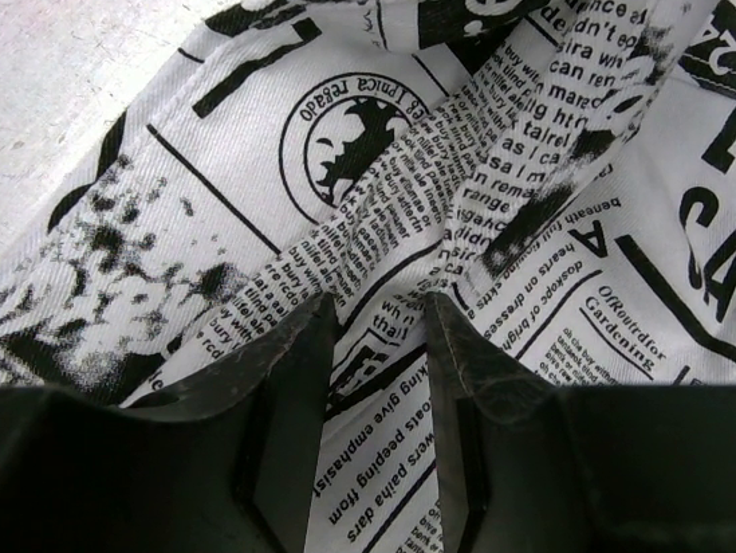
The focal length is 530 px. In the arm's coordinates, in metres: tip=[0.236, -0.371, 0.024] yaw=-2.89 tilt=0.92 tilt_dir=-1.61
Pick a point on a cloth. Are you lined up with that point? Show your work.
Cloth: pixel (559, 125)
Going straight down, the gripper lands at: (377, 304)
Error right in the picture: about 0.036 m
Error up in the picture: about 0.047 m
Picture right, in the arm's axes = (cos(yaw), sin(yaw)) = (cos(-2.89), sin(-2.89)) = (-0.969, -0.249)
Picture up, in the arm's axes = (-sin(yaw), cos(yaw)) = (0.249, -0.969)
Move = error right * picture right + error up * picture up = 0.036 * (-0.969, -0.249) + 0.047 * (0.249, -0.969) = (-0.023, -0.055) m
New position = tip + move = (0.236, -0.371) + (-0.023, -0.055) = (0.213, -0.426) m
Length of the move = sqrt((-0.023)^2 + (-0.055)^2) = 0.060 m
Lined up (within 0.02 m)? 0.060 >= 0.02, so no
